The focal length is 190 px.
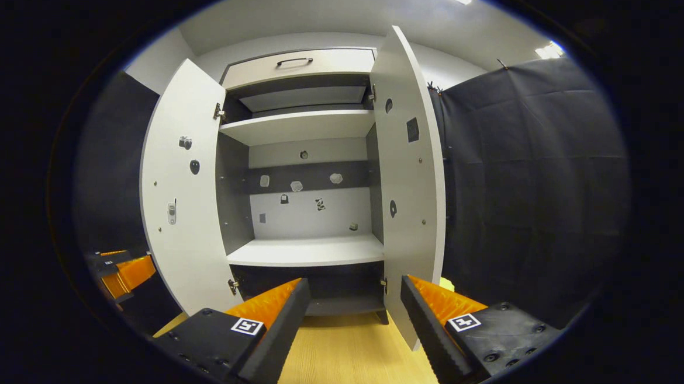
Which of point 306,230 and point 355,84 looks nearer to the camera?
point 355,84

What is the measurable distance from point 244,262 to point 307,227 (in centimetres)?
34.5

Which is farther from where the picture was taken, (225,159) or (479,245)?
(479,245)

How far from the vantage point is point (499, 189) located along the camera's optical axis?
0.727 m

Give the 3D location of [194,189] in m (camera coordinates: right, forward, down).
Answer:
(-0.382, 0.375, -0.009)

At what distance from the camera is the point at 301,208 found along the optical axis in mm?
777

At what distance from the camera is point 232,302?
42.0cm

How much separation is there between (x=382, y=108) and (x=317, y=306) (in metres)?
0.692

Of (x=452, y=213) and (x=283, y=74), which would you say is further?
(x=452, y=213)

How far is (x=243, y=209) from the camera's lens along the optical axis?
689mm

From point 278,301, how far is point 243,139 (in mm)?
707

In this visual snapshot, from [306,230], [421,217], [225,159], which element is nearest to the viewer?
[421,217]

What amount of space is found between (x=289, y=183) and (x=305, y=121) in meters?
0.330

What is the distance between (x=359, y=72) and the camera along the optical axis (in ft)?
1.581

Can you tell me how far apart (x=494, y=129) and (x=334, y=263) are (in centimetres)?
109.4

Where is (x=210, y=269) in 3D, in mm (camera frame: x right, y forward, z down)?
(-370, 383, 239)

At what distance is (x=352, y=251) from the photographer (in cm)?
54.9

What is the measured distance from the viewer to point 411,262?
11.39 inches

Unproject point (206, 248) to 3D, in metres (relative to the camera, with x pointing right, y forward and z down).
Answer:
(-0.376, 0.394, 0.171)

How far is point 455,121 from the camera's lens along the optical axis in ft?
3.220

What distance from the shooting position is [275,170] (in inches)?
30.26

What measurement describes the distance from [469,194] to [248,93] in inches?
47.93

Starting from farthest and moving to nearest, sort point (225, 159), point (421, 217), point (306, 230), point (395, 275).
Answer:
1. point (306, 230)
2. point (225, 159)
3. point (395, 275)
4. point (421, 217)
